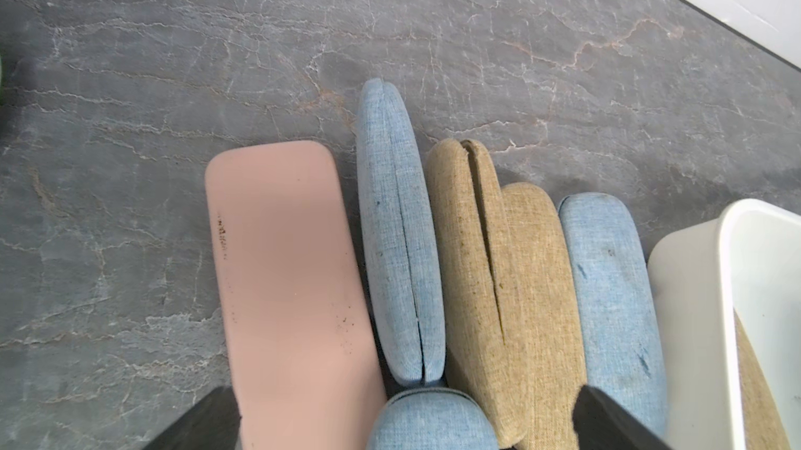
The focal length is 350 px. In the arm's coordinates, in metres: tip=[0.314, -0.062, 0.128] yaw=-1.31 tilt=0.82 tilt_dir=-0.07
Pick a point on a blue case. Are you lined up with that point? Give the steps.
Blue case: pixel (431, 449)
Spot straight below the gripper: (347, 360)
Gap right in the picture: about 0.031 m
Gap up in the picture: about -0.030 m
Picture right, in the arm's axes = (cos(yaw), sin(yaw)) = (cos(-1.31), sin(-1.31)) = (0.258, -0.966)
Picture up, in the arm's axes = (-sin(yaw), cos(yaw)) = (0.966, 0.258)
Move = gap right * picture right + gap up * picture up = 0.031 * (0.258, -0.966) + (-0.030) * (0.966, 0.258) = (-0.021, -0.038) m
Goal = tip + move = (0.314, -0.062) + (-0.021, -0.038) = (0.293, -0.100) m
Length of the move = sqrt((-0.021)^2 + (-0.038)^2) = 0.043 m
Lined up (within 0.02 m)? 0.043 >= 0.02, so no
